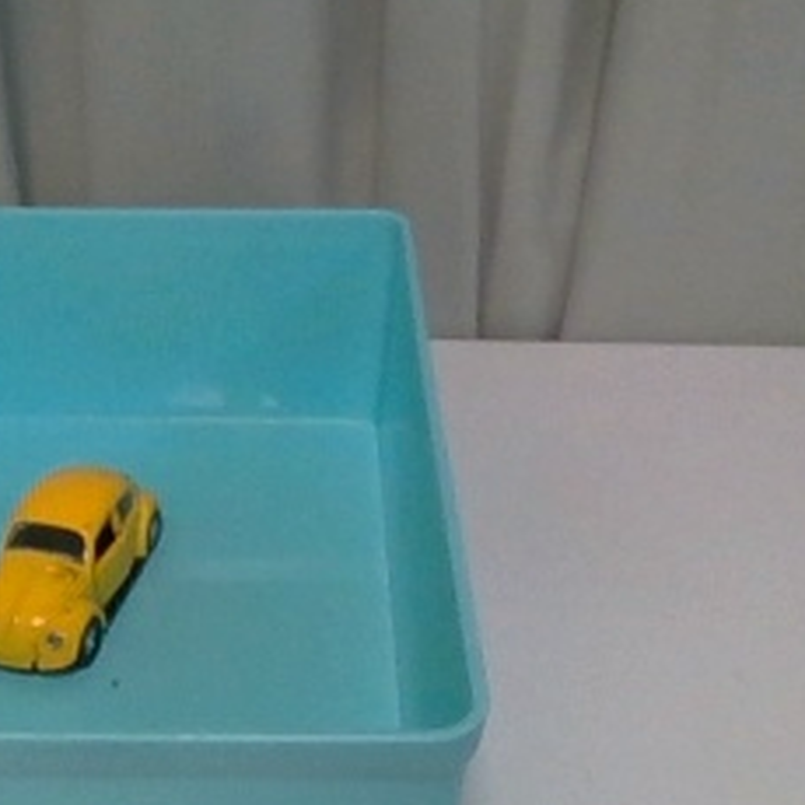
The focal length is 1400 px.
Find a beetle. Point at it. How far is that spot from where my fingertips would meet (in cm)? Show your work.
Where the fingertips would meet: at (404, 717), depth ≈ 10.2 cm
Beetle: at (61, 568), depth ≈ 46.7 cm
Forward = object depth - fingertip depth = 46.7 - 10.2 = 36.5 cm
Right of the fingertips ≈ -8.3 cm
Down from the fingertips ≈ 2.7 cm
Total distance = sqrt(forward^2 + right^2 + down^2) = sqrt(36.5^2 + (-8.3)^2 + 2.7^2) = 37.5 cm
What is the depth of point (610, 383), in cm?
67.0
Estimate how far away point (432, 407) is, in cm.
42.4
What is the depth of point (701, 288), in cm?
66.9
